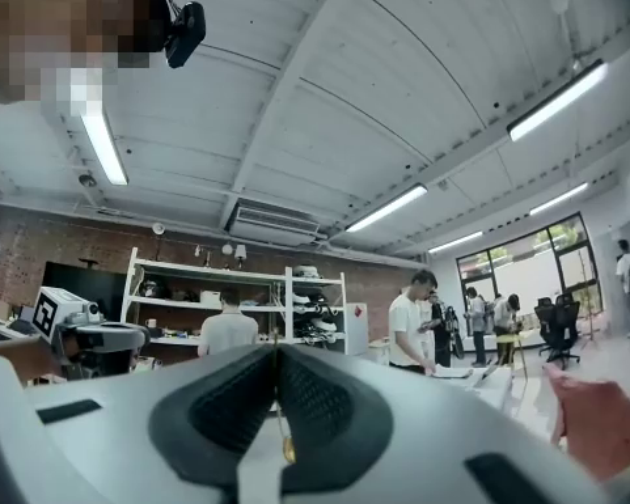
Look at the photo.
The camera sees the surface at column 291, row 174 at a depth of 7.1 feet.
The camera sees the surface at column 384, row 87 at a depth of 4.1 feet.
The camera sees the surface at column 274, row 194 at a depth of 8.2 feet.
